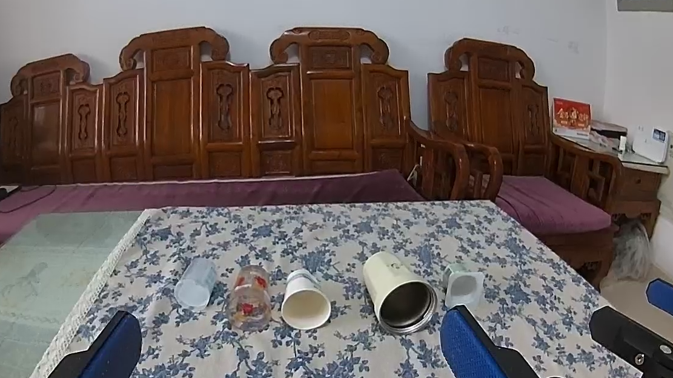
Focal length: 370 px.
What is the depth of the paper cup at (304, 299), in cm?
55.1
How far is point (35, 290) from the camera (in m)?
0.604
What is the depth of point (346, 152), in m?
1.605
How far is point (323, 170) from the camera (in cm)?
161.5
